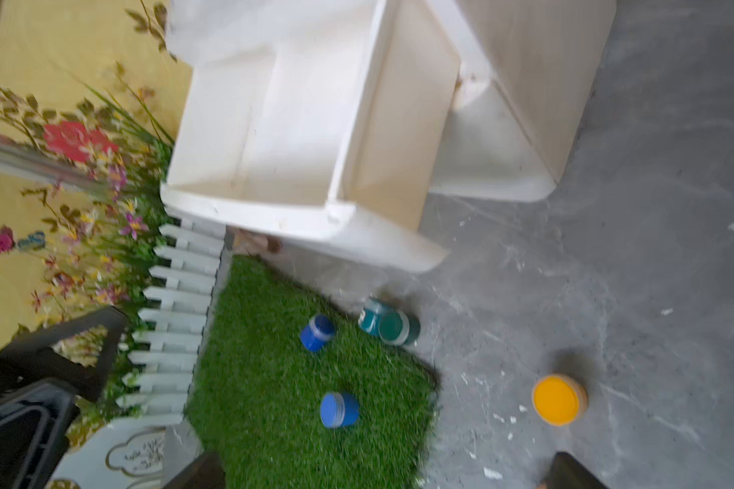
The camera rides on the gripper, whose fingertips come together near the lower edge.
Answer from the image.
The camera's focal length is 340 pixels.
To reach the blue paint can at <340, 406>, the hand has to go left.
The remaining forward travel before the fingers are even with the blue paint can at <340, 406> is 212 mm.
